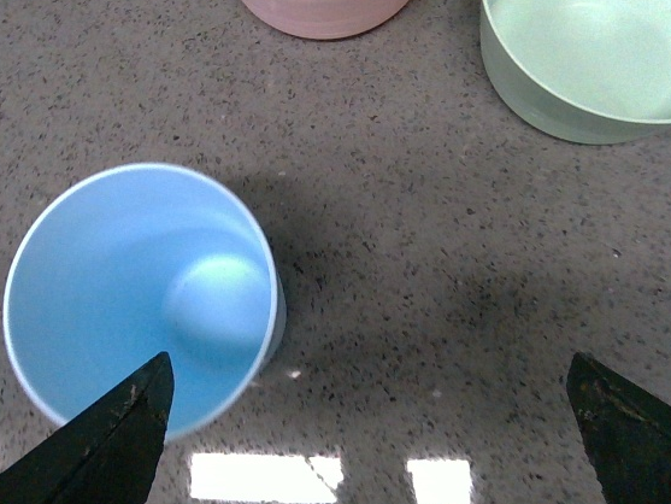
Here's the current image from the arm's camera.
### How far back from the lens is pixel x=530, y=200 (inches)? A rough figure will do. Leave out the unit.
8

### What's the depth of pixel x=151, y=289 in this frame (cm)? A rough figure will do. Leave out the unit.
19

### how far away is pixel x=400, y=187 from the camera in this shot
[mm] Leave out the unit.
212

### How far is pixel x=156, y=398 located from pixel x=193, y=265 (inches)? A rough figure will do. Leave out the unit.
5

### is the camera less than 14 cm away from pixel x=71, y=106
no

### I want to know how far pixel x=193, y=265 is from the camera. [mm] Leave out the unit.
205

